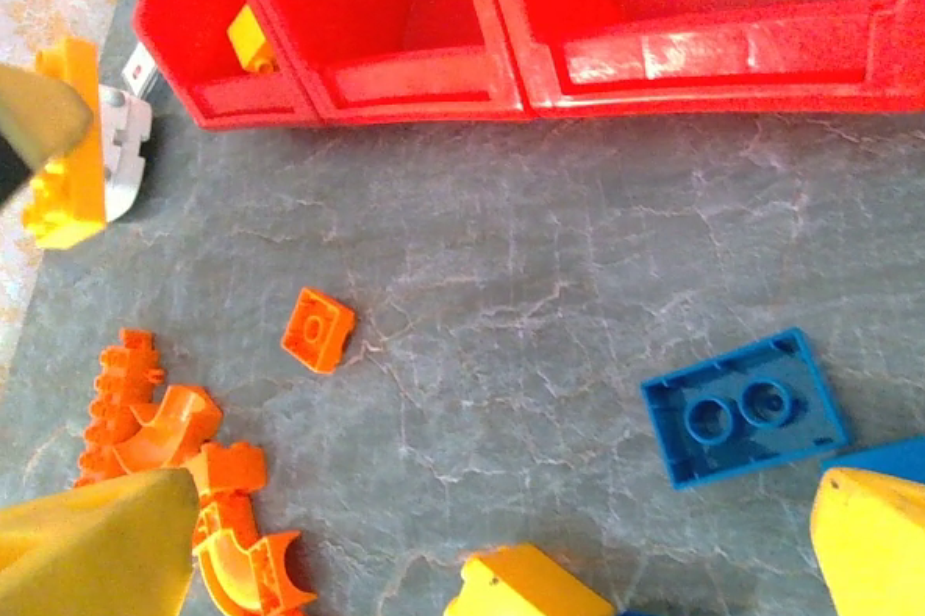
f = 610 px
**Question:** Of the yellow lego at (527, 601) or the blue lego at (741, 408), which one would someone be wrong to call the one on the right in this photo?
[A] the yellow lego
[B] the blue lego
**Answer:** A

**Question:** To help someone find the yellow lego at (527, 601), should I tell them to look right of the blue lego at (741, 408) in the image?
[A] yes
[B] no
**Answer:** B

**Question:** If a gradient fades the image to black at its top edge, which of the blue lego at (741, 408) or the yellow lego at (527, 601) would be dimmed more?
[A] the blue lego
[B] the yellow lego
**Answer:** A

